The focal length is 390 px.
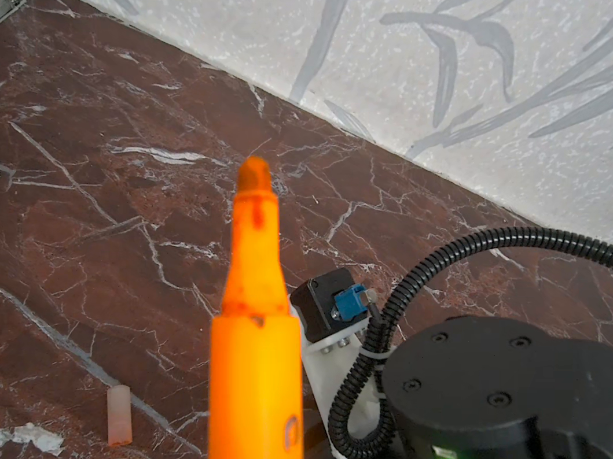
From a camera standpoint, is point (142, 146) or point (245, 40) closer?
point (142, 146)

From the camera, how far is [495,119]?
62.4 centimetres

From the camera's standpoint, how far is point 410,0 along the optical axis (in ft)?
1.73

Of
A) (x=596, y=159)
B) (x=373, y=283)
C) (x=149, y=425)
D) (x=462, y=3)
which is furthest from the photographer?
(x=596, y=159)

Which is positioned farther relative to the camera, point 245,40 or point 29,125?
point 245,40

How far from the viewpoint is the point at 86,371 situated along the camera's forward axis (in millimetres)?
258

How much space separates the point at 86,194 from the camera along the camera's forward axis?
34.1cm

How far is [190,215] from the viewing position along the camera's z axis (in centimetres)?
38.2

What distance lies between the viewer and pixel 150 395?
270 millimetres

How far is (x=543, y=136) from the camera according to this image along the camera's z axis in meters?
0.64

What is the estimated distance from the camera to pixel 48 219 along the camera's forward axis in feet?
1.02

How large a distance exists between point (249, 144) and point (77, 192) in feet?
0.70

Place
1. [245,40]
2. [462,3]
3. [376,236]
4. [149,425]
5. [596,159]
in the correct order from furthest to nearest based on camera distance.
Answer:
[596,159]
[245,40]
[462,3]
[376,236]
[149,425]

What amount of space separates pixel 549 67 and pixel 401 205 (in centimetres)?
24.8

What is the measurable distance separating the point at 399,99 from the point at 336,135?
0.11 metres

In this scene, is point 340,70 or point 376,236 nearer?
point 376,236

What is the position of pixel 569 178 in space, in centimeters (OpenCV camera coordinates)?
(40.5, -7.0, 68.2)

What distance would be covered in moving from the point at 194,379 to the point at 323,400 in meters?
0.13

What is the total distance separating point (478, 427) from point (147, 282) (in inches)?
10.94

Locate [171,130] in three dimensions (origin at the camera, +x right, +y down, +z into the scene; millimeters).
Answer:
(-156, -104, 439)

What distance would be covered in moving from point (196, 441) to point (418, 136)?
1.749 ft

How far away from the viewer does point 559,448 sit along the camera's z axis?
11.2 cm

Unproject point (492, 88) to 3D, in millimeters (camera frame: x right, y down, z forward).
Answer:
(248, -177, 594)
